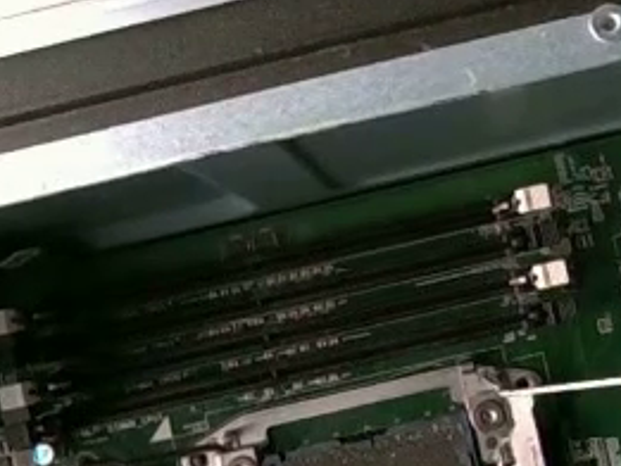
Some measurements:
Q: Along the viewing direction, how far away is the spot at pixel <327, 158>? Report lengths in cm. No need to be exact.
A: 21 centimetres
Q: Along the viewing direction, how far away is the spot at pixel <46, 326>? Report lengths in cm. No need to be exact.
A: 27 centimetres
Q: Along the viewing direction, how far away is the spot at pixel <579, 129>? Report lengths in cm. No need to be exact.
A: 25 centimetres
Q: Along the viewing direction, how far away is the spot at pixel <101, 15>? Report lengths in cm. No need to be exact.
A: 31 centimetres
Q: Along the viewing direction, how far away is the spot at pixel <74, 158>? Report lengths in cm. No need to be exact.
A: 12 centimetres
